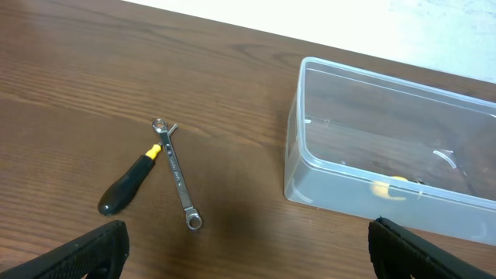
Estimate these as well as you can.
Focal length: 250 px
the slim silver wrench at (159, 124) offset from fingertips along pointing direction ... 0.26 metres
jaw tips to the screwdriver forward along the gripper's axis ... 0.14 metres
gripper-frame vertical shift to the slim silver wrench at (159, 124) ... down by 0.06 metres
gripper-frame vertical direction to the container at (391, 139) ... down
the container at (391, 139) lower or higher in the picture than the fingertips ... higher
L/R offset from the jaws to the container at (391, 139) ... right by 0.24 metres
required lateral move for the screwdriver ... left
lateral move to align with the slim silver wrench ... left by 0.13 metres
